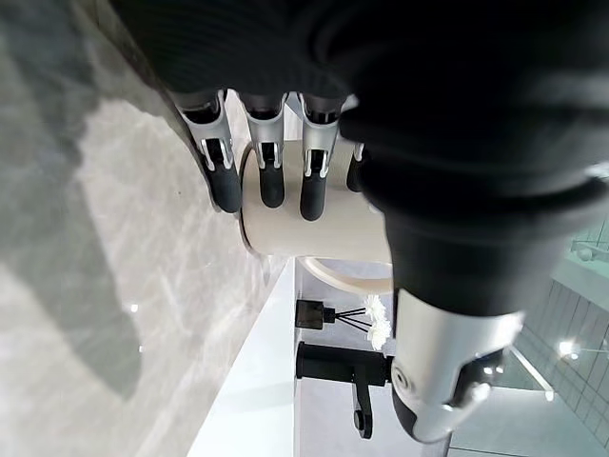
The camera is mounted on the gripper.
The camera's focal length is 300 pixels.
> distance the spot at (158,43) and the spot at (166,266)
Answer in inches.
approximately 2.9 inches
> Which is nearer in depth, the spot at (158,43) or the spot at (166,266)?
the spot at (158,43)
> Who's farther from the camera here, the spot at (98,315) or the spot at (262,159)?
the spot at (262,159)
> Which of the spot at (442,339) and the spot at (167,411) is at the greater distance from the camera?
the spot at (167,411)
